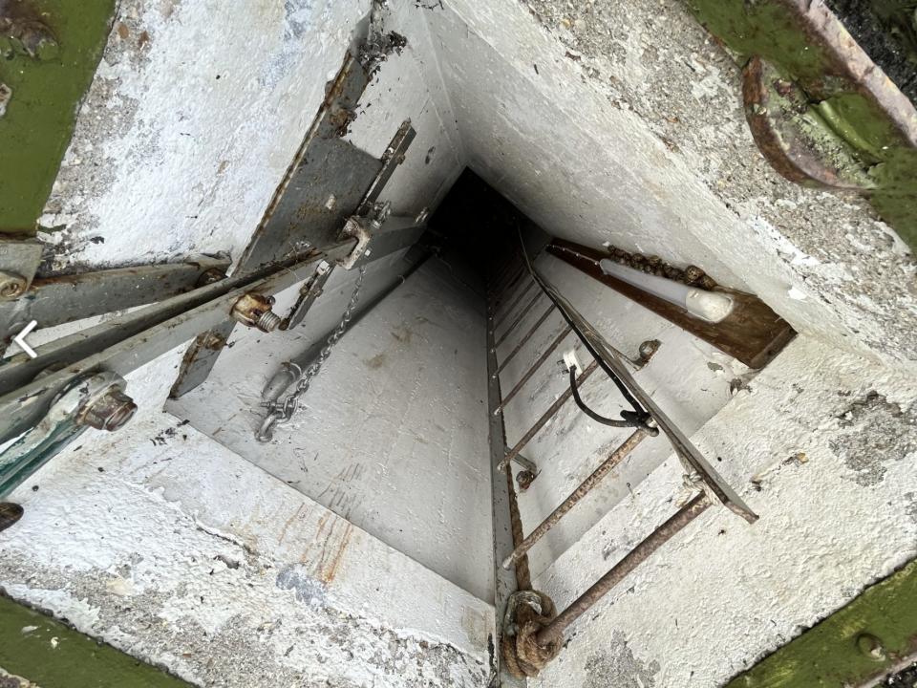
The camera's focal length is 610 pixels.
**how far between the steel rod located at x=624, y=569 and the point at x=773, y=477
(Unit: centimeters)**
about 24.4 centimetres

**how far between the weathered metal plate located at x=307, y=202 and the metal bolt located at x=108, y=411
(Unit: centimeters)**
about 64.0 centimetres

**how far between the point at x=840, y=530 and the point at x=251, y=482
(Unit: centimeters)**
about 85.5 centimetres

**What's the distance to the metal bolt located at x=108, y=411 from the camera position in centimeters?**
about 66.6 centimetres

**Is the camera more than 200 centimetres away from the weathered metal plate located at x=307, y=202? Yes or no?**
no

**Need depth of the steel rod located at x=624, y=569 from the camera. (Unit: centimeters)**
about 85.6 centimetres

